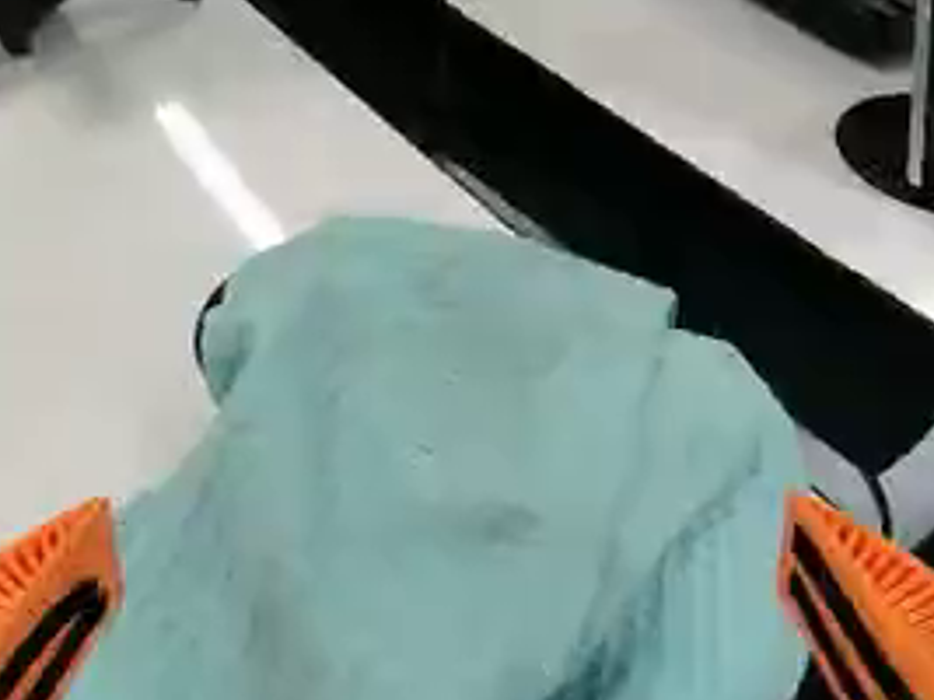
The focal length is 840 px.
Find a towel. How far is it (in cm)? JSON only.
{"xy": [456, 561], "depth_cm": 20.9}
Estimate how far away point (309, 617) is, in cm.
20.5
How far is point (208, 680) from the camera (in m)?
0.219
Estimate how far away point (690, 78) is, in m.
0.422
